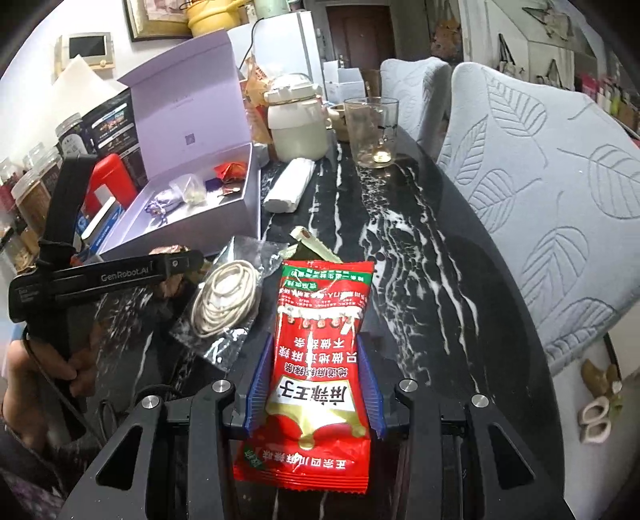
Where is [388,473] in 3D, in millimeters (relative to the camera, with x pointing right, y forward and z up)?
(45, 110, -124)

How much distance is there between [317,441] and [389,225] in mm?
230

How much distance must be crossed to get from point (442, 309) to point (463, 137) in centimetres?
32.5

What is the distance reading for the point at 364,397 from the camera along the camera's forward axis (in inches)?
3.58

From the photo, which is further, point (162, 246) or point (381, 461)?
point (162, 246)

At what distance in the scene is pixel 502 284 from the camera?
7.32 inches

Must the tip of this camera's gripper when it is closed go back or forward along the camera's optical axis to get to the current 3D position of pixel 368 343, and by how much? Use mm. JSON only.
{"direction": "back", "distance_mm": 20}

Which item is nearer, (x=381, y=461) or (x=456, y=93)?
(x=381, y=461)

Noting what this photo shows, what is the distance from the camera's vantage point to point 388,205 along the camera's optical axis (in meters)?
0.29

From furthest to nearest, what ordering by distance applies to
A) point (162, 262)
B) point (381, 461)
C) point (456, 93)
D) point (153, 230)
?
point (456, 93) → point (153, 230) → point (162, 262) → point (381, 461)

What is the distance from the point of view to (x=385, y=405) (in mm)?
70

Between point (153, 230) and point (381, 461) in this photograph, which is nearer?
point (381, 461)

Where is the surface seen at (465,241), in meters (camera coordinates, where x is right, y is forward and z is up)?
(0.162, 0.229, 0.034)

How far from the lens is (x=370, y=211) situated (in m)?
0.28

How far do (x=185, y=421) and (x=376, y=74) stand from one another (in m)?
1.09

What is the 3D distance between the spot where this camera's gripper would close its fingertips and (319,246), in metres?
0.08

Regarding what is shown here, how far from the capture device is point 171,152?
1.190 feet

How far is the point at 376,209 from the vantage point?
11.22 inches

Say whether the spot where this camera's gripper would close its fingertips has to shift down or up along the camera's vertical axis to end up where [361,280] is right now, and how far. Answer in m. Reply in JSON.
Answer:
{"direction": "up", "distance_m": 0.032}

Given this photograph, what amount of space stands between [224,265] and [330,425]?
17.2cm

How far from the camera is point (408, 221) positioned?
0.863 ft

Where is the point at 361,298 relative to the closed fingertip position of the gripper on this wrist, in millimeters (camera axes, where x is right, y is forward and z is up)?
(24, 1, 23)

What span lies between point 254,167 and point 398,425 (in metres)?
0.36

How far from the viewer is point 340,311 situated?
126 mm

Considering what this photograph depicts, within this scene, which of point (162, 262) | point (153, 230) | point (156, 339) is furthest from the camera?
point (153, 230)

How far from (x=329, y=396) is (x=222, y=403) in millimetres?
49

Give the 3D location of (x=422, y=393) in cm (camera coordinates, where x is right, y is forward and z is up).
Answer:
(3.7, 7.2, -4.1)
